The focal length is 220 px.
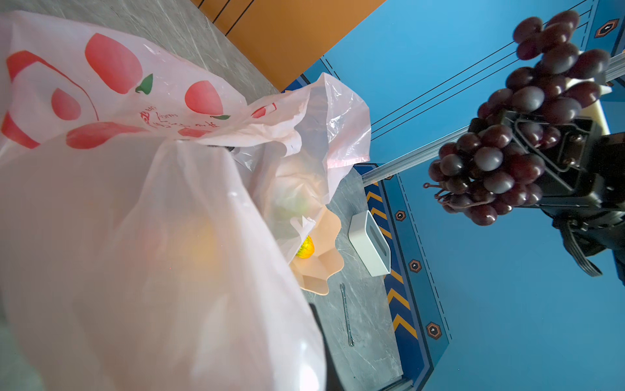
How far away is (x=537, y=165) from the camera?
16.6 cm

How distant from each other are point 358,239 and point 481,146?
0.537m

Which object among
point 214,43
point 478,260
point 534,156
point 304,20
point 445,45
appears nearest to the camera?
point 534,156

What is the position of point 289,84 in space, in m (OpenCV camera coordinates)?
(-0.048, -0.312, 0.680)

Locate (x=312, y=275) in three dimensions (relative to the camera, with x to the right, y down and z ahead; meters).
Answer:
(0.016, 0.155, 0.435)

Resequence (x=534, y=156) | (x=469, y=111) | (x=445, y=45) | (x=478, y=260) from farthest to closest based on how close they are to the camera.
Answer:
(x=469, y=111) → (x=478, y=260) → (x=445, y=45) → (x=534, y=156)

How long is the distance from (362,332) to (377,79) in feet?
2.277

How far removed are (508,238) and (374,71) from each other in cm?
65.1

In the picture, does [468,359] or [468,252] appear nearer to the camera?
[468,359]

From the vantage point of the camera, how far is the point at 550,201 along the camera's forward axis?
18.7 cm

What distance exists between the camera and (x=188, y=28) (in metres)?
0.445

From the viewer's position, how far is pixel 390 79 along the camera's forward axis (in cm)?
69.6

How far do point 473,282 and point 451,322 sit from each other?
0.138 metres

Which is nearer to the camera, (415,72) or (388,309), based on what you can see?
(415,72)

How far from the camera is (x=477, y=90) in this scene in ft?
2.420

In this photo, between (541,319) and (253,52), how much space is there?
1.036 meters

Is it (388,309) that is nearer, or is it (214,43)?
(214,43)

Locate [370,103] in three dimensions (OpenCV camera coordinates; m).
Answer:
(0.230, -0.287, 0.762)

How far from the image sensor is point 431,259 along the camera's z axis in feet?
2.633

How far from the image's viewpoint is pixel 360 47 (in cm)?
61.4

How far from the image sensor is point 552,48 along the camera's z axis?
16.4cm

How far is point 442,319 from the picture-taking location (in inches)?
28.34

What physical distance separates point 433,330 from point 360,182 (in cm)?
57.5
